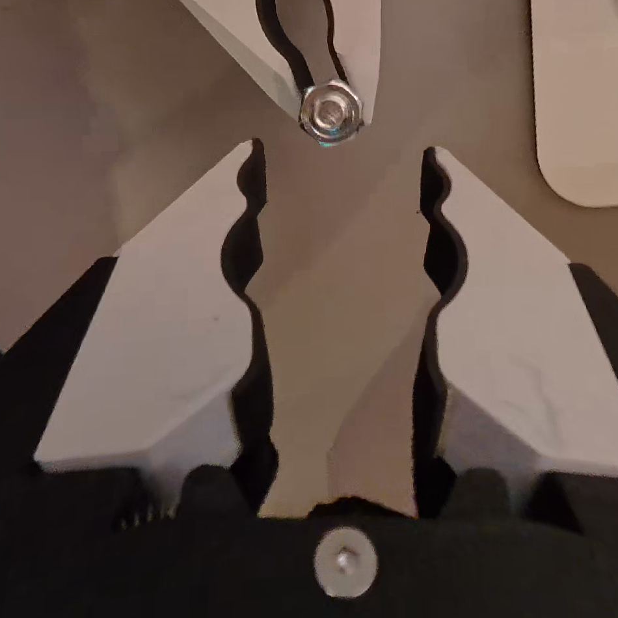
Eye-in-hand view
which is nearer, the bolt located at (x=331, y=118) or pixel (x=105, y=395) pixel (x=105, y=395)
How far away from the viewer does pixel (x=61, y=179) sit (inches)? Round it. approx. 11 inches
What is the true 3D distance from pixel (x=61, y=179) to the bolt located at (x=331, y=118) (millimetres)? approx. 207 millimetres
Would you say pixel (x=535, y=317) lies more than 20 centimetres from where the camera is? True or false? false
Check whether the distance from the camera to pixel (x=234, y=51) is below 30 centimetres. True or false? true
